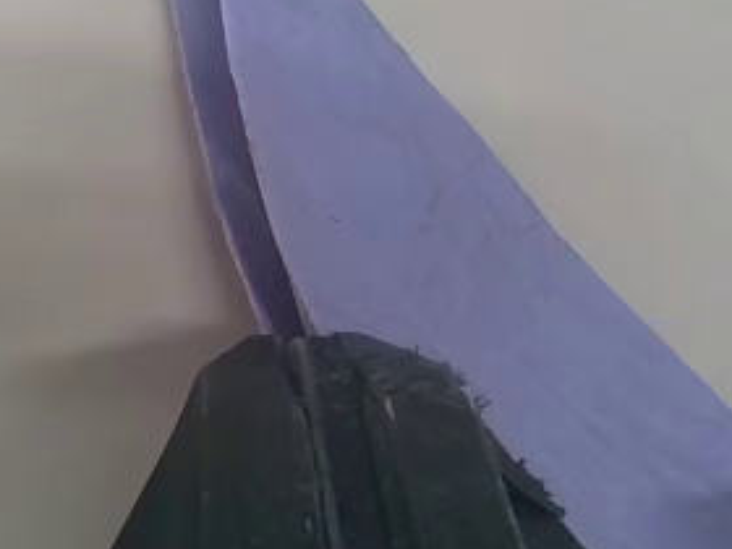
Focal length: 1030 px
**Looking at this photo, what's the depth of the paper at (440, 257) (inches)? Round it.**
That's 5 inches.

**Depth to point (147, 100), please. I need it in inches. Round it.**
I'd say 4 inches.

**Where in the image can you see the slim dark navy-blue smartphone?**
I can't spot any slim dark navy-blue smartphone.

